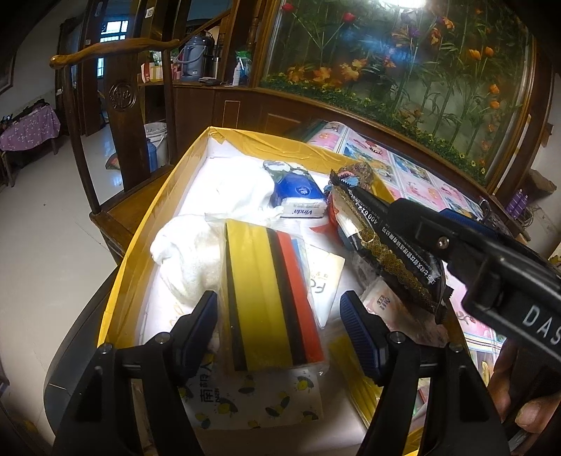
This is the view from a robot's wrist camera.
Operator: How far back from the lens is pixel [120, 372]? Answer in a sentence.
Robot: In this image, the depth of pixel [120, 372] is roughly 5.2 centimetres.
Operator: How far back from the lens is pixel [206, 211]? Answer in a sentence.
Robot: In this image, the depth of pixel [206, 211] is roughly 19.4 centimetres.
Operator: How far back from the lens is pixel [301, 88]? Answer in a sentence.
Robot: In this image, the depth of pixel [301, 88] is roughly 112.3 centimetres.
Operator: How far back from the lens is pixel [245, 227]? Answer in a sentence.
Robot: In this image, the depth of pixel [245, 227] is roughly 12.3 centimetres.
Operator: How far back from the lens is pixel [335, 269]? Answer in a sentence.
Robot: In this image, the depth of pixel [335, 269] is roughly 14.9 centimetres.
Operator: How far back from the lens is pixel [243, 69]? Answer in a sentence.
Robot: In this image, the depth of pixel [243, 69] is roughly 111.1 centimetres.
